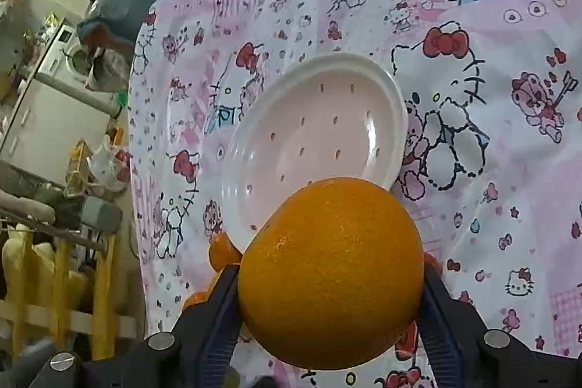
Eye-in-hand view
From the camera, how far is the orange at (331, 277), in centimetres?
8.9 centimetres, roughly.
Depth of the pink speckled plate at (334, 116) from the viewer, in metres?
0.326 metres from the camera.
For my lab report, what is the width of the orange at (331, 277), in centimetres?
Something like 5.0 centimetres.
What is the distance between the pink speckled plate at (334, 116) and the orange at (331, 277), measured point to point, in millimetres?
251 millimetres
